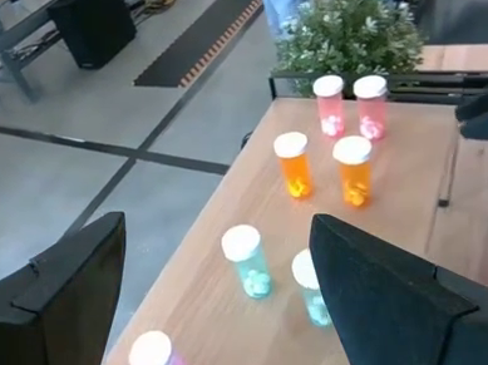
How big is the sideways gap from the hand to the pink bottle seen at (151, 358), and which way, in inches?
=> left 1.3
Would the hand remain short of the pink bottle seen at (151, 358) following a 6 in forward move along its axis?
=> no
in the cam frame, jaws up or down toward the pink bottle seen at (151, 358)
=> down
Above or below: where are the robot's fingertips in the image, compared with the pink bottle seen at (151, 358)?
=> above
